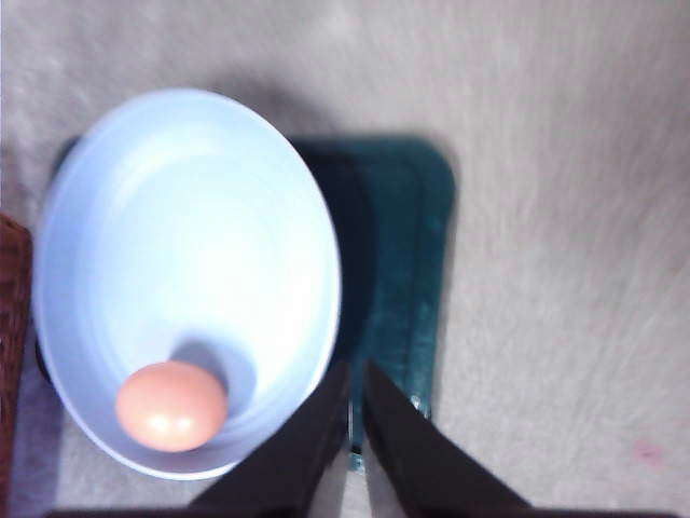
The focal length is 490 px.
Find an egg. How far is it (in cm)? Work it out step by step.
Pixel: (170, 405)
Edges: (115, 406), (226, 406)
Size in pixels = 226 − 115 = 111 px
Actual size ≈ 5.4 cm
Depth = focal length × actual size / size in pixels = 490 × 5.4 / 111 = 23.8 cm
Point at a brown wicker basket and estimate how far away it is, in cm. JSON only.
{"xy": [15, 237], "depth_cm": 32.8}
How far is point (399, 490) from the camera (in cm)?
7.0
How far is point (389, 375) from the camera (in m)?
0.238
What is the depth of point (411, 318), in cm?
23.4
